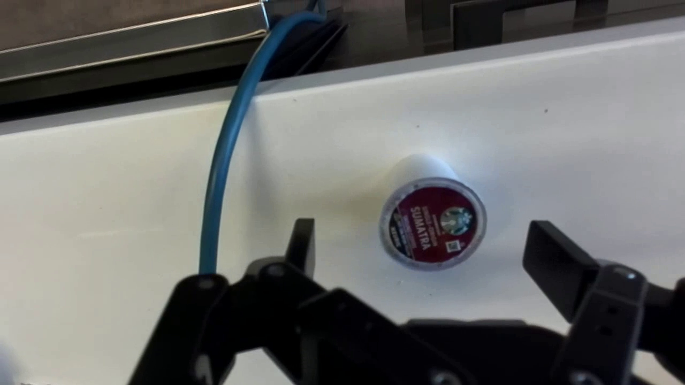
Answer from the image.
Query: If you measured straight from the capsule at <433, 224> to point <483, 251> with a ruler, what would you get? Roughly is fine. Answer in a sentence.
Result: Measured in 3D, the distance from the capsule at <433, 224> to point <483, 251> is 8 cm.
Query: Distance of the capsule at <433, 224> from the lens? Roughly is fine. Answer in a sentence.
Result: Looking through the camera, the capsule at <433, 224> is about 18 cm away.
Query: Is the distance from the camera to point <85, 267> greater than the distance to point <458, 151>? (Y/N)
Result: Y
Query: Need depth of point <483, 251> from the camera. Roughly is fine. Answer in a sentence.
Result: In this image, the depth of point <483, 251> is roughly 24 cm.
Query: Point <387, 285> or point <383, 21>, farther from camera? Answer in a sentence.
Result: Comparing point <383, 21> and point <387, 285>, the more distant object is point <383, 21>.
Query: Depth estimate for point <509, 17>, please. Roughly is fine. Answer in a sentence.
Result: The estimated depth of point <509, 17> from the camera is 31 cm.
